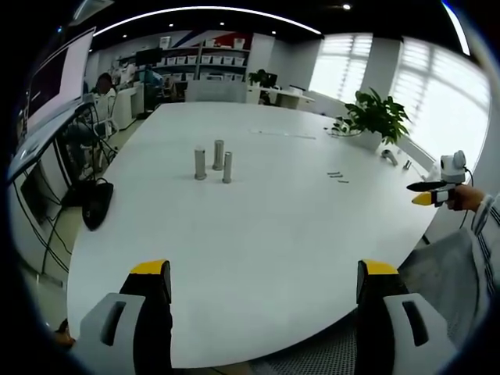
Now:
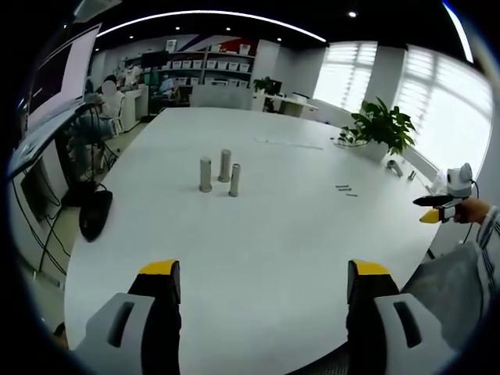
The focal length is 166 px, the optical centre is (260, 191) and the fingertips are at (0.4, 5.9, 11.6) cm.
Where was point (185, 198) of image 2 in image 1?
[181, 188]
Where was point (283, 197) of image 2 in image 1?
[275, 183]
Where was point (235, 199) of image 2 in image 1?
[229, 186]
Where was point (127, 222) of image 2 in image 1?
[128, 211]
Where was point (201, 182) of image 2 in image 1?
[196, 171]
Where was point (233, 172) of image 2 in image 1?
[225, 159]
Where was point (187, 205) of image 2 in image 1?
[183, 195]
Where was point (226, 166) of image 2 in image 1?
[220, 155]
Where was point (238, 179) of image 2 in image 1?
[231, 165]
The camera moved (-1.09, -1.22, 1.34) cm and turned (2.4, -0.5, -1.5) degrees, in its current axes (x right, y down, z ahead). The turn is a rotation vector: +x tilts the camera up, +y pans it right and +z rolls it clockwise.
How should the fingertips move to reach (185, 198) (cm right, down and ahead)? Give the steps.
Match in image 1: (181, 188)
Lens distortion: small
With the camera's turn undone = (181, 188) rotated by (-2.4, 0.5, 1.5) degrees = (183, 193)
Parallax in y = 193 - 198 = -5 px, too small to triangulate
Depth ~ 27.9 cm
Right of the camera ~ -13.5 cm
Down from the camera ~ 1.4 cm
From the fingertips = (right, down, depth) - fingertips = (-13.5, 1.4, 27.9) - (0.4, 5.9, 11.6) = (-13.9, -4.5, 16.3) cm
Between the fingers? no
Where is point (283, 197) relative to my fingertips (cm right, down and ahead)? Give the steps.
Match in image 1: (275, 183)
Lens distortion: small
With the camera's turn undone = (275, 183) rotated by (-2.4, 0.5, 1.5) degrees = (277, 190)
Parallax in y = 190 - 197 = -7 px, too small to triangulate
Depth ~ 33.9 cm
Right of the camera = (x - centre x) * depth / focal length = (283 - 260) * 33.9 / 166 = 4.7 cm
Down from the camera = (y - centre y) * depth / focal length = (197 - 191) * 33.9 / 166 = 1.2 cm
From the fingertips = (right, down, depth) - fingertips = (4.7, 1.2, 33.9) - (0.4, 5.9, 11.6) = (4.3, -4.7, 22.3) cm
Between the fingers? no
